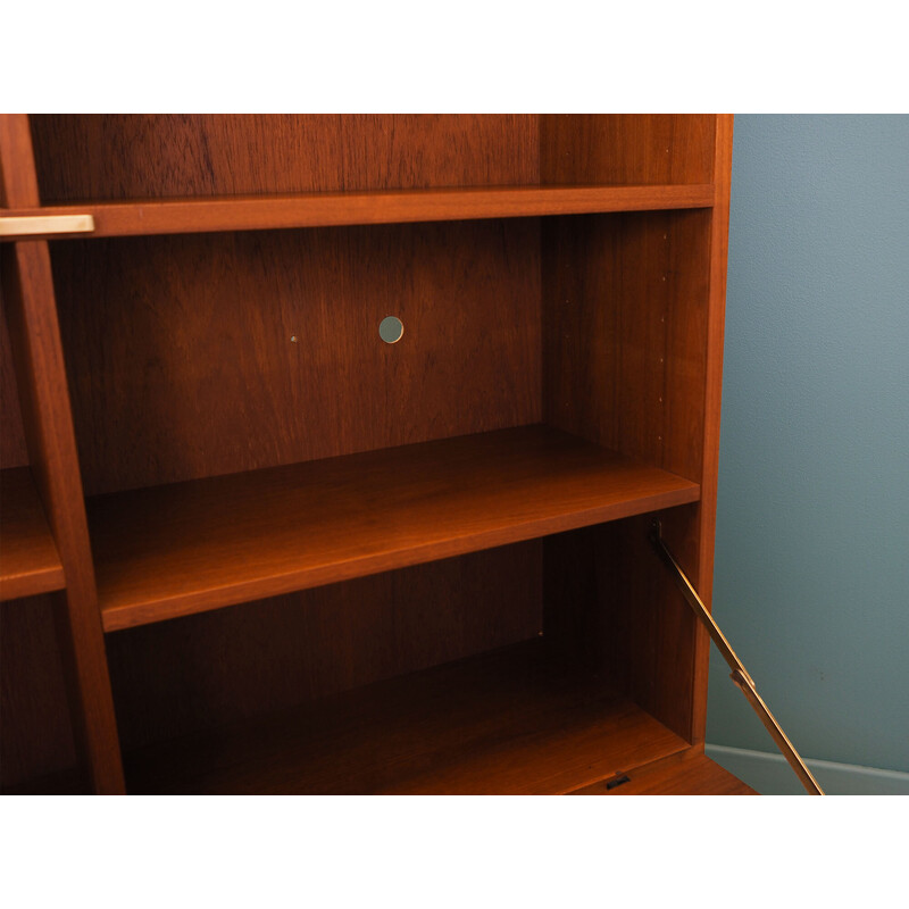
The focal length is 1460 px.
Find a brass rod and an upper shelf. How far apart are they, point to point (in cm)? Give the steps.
Brass rod: at (734, 664), depth ≈ 150.6 cm
Upper shelf: at (356, 517), depth ≈ 146.3 cm
Offset in the image plane ≈ 41.6 cm
Depth offset = 150.6 - 146.3 = 4.3 cm
Total distance = √(offset in the image plane² + depth offset²) = √(41.6² + 4.3²) = 41.8 cm
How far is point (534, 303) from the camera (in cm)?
174.1
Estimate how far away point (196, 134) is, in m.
1.492
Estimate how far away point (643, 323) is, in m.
1.579
